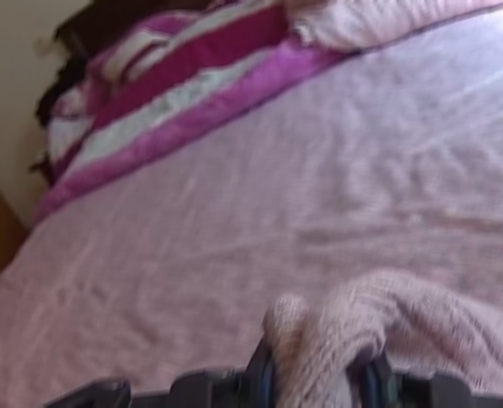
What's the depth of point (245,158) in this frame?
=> 3.2 ft.
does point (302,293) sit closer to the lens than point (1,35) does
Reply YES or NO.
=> YES.
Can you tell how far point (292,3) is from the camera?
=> 4.9 ft.
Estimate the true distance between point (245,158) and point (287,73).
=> 1.2 ft.
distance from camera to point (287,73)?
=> 4.0 ft.
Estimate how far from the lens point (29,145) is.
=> 8.7 ft.
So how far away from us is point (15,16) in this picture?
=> 7.5 ft.
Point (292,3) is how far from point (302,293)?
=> 4.0 ft.
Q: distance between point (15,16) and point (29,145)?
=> 2.4 ft.
